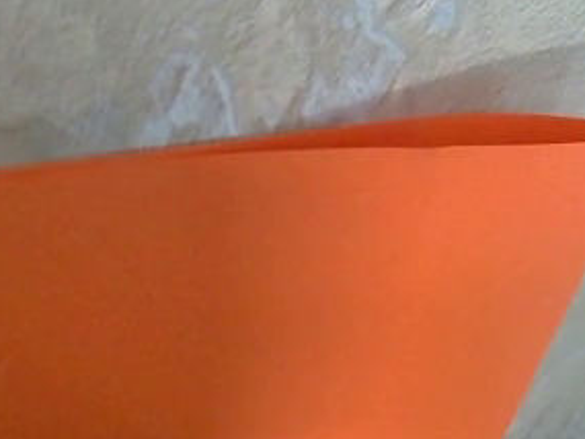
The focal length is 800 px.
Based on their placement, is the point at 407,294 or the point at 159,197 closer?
the point at 159,197

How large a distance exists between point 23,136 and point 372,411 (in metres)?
0.07

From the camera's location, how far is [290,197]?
7.8 cm

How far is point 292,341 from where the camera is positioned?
0.09m

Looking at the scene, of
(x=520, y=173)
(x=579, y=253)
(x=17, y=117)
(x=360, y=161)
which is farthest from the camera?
(x=579, y=253)

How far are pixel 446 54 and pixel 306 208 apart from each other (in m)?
0.02

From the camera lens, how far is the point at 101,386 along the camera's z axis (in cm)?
7.3

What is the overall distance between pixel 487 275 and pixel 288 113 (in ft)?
0.15

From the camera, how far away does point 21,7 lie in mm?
53

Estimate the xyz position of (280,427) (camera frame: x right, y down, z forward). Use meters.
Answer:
(-0.002, 0.025, 0.095)

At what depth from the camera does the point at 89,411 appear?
7.3 centimetres

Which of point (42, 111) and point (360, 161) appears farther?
point (360, 161)

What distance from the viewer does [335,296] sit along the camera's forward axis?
90 mm

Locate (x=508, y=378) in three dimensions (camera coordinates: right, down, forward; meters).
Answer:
(0.033, 0.025, 0.130)

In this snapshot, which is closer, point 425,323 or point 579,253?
point 425,323

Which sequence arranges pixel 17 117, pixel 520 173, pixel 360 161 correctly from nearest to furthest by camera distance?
pixel 17 117
pixel 360 161
pixel 520 173

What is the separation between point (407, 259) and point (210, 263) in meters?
0.03

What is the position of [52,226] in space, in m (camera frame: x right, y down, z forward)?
(-0.019, 0.001, 0.062)

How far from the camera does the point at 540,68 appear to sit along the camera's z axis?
4.09 inches

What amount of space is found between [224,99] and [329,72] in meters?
0.01

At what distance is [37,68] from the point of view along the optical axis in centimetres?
5.6

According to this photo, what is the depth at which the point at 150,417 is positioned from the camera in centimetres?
7.9
